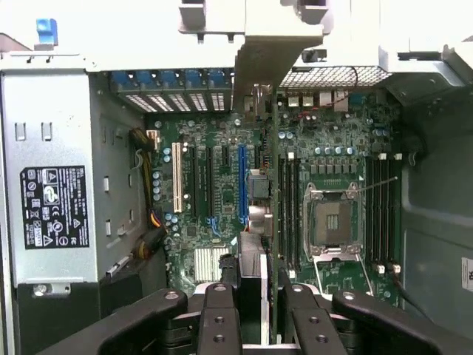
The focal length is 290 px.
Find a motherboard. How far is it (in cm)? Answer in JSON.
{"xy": [337, 151], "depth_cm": 36.7}
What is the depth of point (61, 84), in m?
0.22
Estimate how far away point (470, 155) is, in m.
0.27
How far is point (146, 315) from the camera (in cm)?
8.9
